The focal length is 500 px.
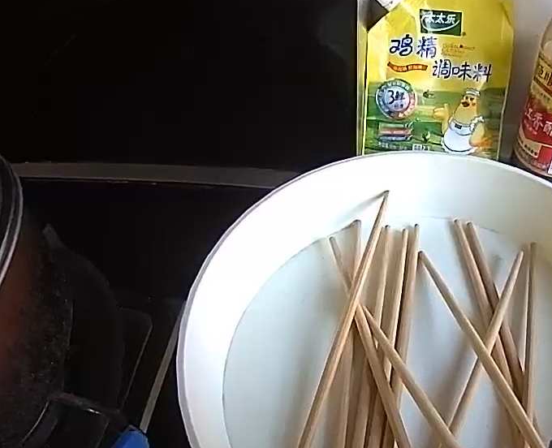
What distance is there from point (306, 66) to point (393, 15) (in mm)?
92

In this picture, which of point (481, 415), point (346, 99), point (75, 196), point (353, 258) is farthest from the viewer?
point (75, 196)

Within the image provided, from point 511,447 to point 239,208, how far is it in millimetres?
293

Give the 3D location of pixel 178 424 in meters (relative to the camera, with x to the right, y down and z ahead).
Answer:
(-0.067, 0.129, 0.305)

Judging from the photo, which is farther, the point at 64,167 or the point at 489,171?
the point at 64,167

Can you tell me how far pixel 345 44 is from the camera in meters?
0.346

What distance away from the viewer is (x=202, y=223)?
43.0 centimetres

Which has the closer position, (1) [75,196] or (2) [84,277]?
(2) [84,277]

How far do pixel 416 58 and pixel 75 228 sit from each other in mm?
343

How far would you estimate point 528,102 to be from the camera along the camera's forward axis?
1.208 feet

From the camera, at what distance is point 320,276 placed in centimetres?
34.6

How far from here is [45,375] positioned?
258 mm

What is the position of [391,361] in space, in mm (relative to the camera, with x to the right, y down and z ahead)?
(70, 83, 289)

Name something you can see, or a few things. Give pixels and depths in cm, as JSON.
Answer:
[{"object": "white basin", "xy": [204, 333], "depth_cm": 28.3}, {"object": "yellow seasoning pouch", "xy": [436, 73], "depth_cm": 40.2}, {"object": "wooden chopsticks", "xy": [391, 365], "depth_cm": 28.9}]

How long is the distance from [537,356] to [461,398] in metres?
0.064

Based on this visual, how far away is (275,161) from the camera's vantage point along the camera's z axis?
0.439 m

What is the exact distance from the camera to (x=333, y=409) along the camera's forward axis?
0.277m

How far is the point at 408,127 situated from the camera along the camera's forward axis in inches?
16.76
